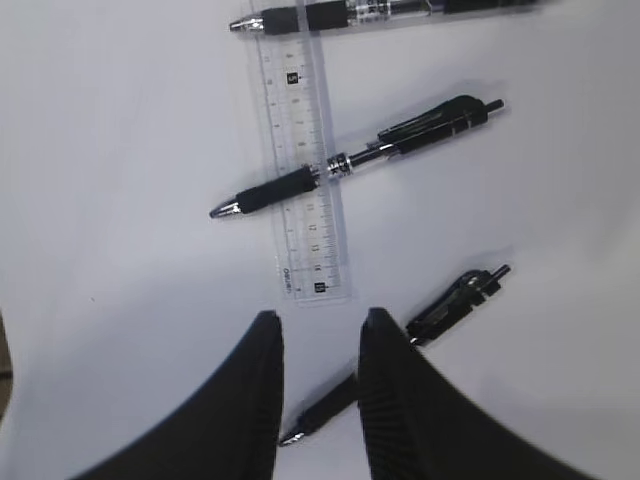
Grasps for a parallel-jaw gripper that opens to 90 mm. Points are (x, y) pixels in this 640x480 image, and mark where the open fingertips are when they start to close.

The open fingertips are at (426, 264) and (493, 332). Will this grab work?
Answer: Yes

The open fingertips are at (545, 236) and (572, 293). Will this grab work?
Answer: No

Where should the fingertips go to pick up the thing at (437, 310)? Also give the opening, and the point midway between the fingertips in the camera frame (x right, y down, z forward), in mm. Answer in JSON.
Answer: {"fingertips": [[434, 271], [482, 326]], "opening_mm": 37, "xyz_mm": [68, 39, 246]}

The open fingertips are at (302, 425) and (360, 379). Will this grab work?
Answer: No

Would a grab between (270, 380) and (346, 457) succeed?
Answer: Yes

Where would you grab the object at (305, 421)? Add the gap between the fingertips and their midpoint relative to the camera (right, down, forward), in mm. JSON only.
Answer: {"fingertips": [[299, 387], [339, 433]], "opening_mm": 32, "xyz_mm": [-1, 99, 257]}

